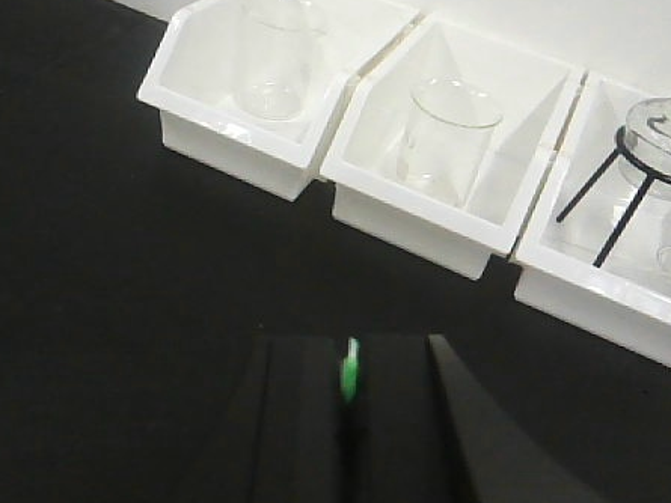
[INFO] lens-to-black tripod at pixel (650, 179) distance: 518 mm
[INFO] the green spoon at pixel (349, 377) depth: 115 mm
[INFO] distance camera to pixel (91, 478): 405 mm
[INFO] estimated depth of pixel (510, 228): 530 mm
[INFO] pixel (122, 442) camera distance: 424 mm
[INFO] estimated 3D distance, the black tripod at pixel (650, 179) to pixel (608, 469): 197 mm
